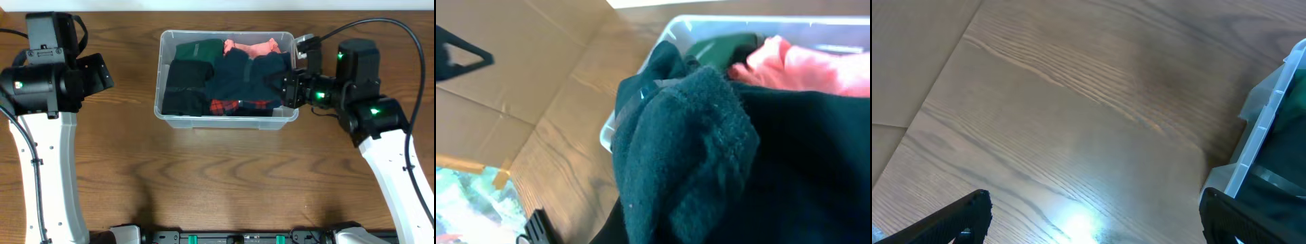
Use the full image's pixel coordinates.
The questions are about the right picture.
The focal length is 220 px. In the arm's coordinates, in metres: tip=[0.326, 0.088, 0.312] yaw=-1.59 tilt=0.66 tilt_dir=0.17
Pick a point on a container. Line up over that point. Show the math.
Container: pixel (1273, 107)
Going straight down, the gripper lands at: (1113, 172)
Offset right in the image: about 0.198 m
Offset up in the image: about 0.085 m
Image right, in the arm's axes = (cos(yaw), sin(yaw)) = (cos(-1.59), sin(-1.59)) = (-0.019, -1.000)
Image up, in the arm's axes = (-sin(yaw), cos(yaw)) = (1.000, -0.019)
Move = offset right * image right + offset up * image up = 0.198 * (-0.019, -1.000) + 0.085 * (1.000, -0.019) = (0.081, -0.200) m
Target = tip + move = (0.326, 0.088) + (0.081, -0.200) = (0.407, -0.112) m
Length of the move = sqrt(0.081^2 + (-0.200)^2) = 0.216 m
Lined up to begin with (within 0.02 m)? 0.216 >= 0.02, so no
